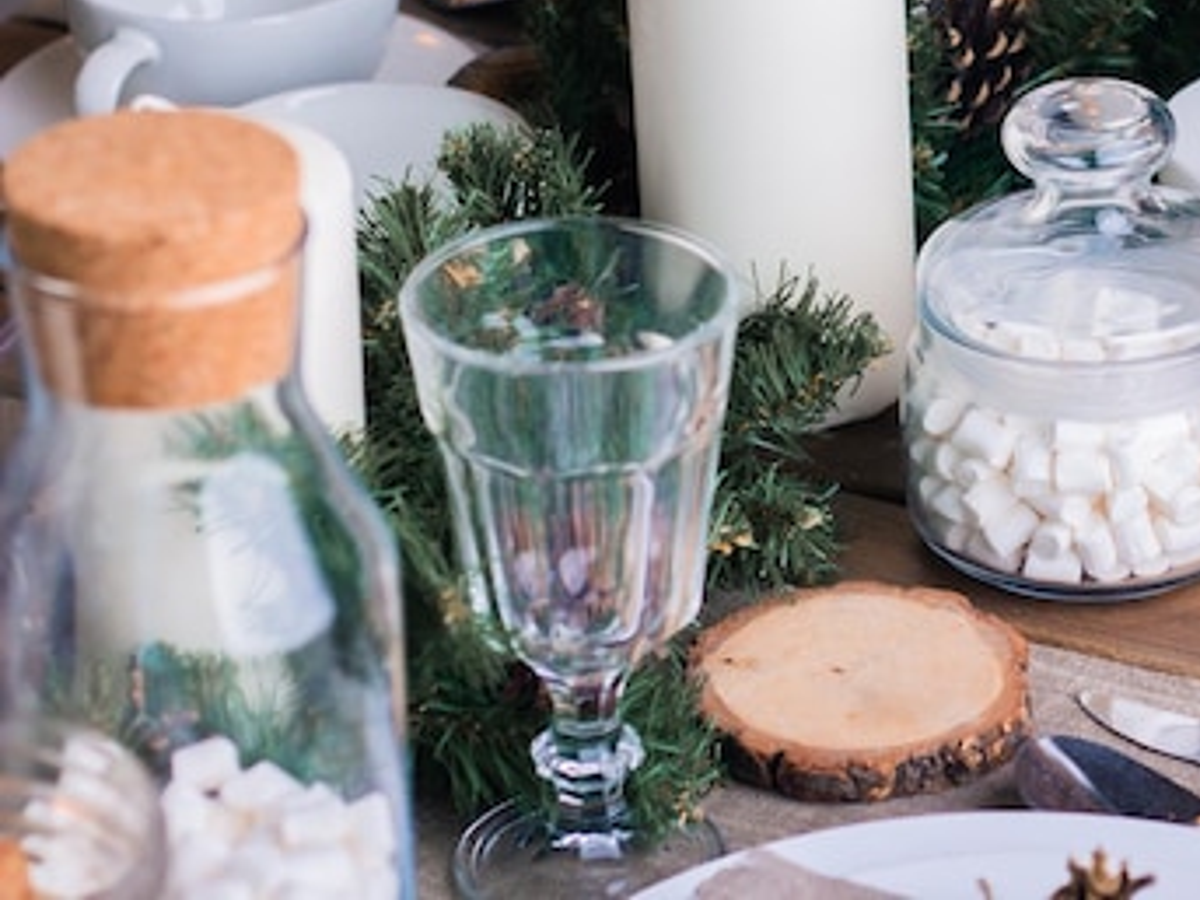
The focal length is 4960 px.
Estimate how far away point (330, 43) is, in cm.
147.5
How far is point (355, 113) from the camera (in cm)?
144.6
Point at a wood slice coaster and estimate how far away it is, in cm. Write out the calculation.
Position in the image: (862, 691)
Edge pixels: (701, 688), (1026, 695)
Span in the image = √((1026 - 701)² + (695 - 688)²) = 325 px
Physical span ≈ 8.2 cm
Depth = focal length · physical span / span in the image = 4960 · 8.2 / 325 = 125.1 cm
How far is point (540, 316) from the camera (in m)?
1.186
